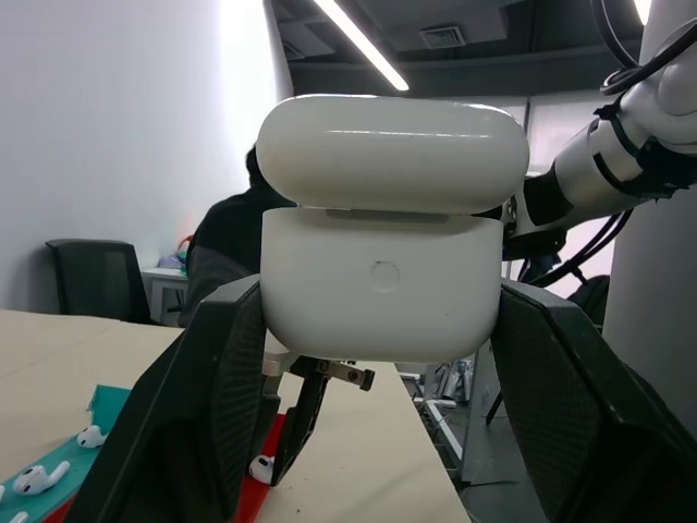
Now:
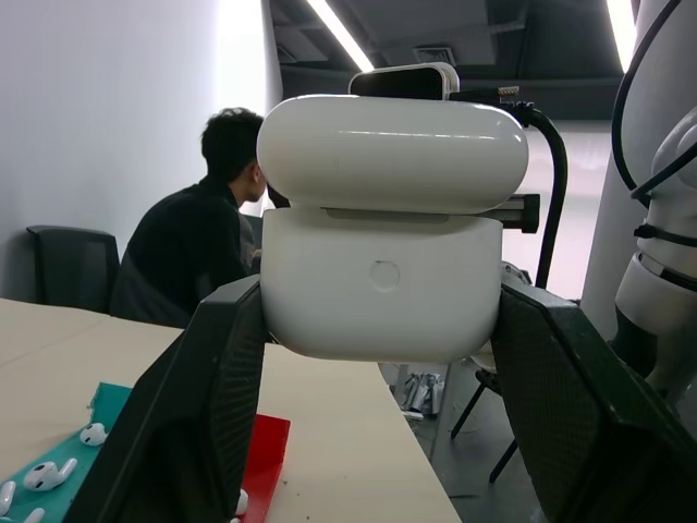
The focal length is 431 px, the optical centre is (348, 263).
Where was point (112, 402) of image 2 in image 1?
[111, 404]
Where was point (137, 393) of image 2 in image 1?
on the gripper
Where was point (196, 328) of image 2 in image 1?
on the gripper
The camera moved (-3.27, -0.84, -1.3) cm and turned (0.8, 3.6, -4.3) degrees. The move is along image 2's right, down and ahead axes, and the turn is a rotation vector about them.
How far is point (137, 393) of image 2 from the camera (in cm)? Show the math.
Match in image 1: it moves with the camera, so can't triangulate
Depth by eye ≈ 6.4 cm
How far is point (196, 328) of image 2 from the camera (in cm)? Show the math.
Match in image 1: it moves with the camera, so can't triangulate
Depth by eye ≈ 7.2 cm
